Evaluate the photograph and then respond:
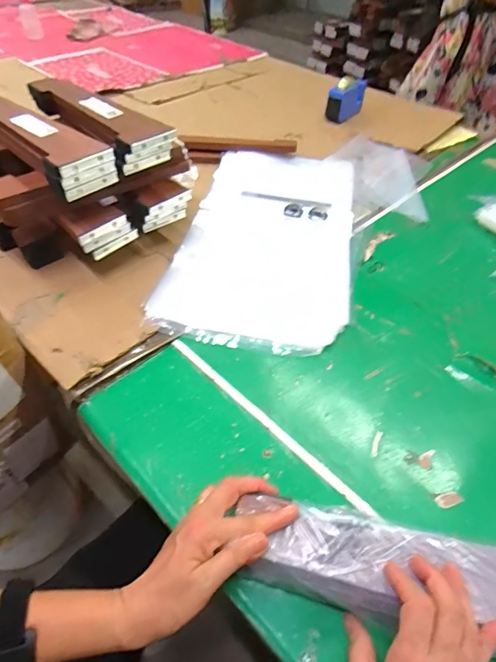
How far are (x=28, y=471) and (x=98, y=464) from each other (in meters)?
0.460

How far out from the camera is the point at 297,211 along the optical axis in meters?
0.758

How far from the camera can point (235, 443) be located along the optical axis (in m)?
0.486

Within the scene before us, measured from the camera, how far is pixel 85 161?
0.551m

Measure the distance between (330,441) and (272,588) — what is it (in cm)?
16.7

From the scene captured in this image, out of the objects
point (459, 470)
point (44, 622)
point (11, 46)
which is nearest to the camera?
point (44, 622)

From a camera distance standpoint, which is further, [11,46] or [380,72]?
[380,72]

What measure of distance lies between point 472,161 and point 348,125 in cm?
31.8

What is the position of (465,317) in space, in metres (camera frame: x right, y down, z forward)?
(0.321, -0.020, 0.621)

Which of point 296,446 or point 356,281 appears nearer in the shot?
point 296,446

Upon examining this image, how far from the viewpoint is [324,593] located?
1.215ft

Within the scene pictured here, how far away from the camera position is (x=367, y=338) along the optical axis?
59.4 centimetres

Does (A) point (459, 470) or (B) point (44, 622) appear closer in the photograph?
(B) point (44, 622)

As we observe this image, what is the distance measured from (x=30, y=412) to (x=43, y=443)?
0.089 meters

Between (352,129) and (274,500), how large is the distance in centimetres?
98.9

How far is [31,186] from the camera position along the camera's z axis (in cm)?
58.1

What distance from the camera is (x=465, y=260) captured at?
0.708m

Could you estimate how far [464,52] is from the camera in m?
1.230

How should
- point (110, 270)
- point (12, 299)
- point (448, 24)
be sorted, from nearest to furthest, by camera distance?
point (12, 299), point (110, 270), point (448, 24)

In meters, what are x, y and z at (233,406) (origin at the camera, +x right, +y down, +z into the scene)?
(-0.018, 0.093, 0.518)

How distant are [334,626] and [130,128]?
2.226 feet

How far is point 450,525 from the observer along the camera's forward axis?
0.428m

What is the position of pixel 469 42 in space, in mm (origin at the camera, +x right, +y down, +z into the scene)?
(639, -829, 1209)
